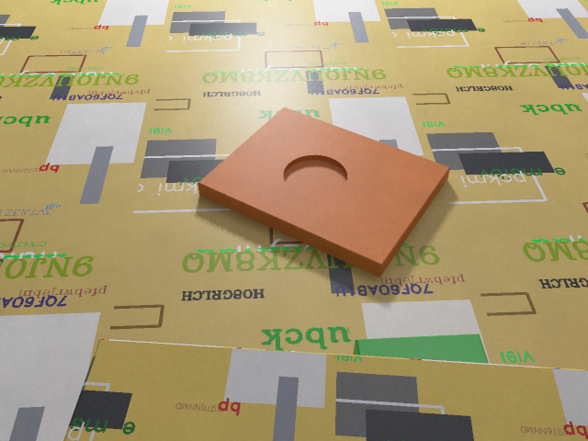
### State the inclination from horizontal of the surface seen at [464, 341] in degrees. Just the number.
0

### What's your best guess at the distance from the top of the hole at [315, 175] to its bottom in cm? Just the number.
0.4

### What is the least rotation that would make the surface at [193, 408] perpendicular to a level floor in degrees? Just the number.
90

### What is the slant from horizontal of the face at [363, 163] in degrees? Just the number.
0

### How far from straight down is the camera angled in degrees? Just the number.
46

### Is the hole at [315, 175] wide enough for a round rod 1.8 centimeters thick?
Yep

